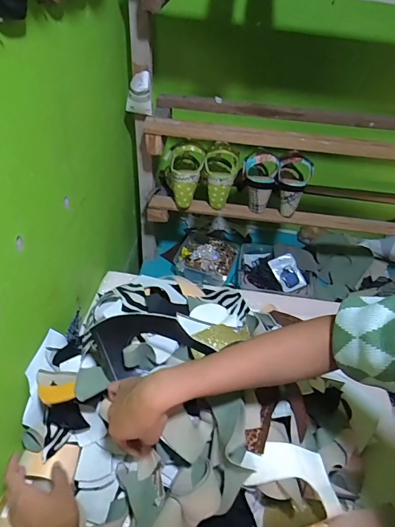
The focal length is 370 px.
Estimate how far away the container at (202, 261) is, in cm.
109.5
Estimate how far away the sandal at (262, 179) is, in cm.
88.9
